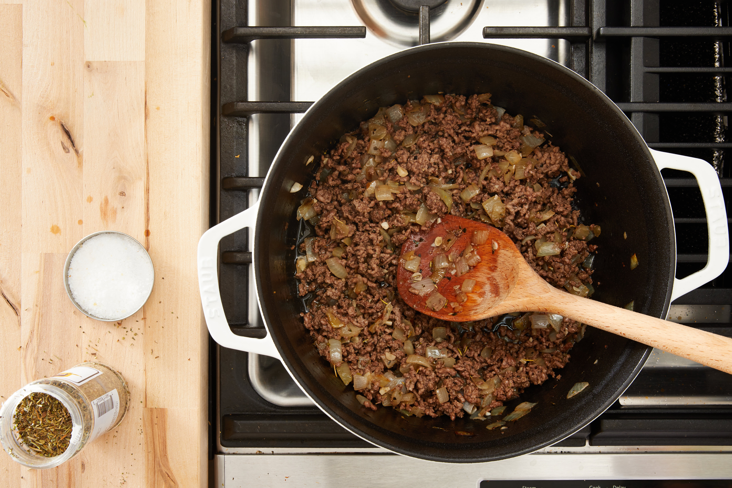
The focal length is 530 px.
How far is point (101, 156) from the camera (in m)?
0.336
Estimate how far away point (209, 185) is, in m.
0.346
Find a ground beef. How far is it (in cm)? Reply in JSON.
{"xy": [377, 252], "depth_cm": 34.9}
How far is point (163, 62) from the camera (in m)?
0.334
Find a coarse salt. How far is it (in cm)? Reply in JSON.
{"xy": [110, 276], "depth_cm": 33.4}
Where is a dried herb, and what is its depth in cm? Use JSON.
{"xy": [43, 424], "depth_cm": 31.9}
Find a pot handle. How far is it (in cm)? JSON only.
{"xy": [214, 292], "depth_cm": 30.1}
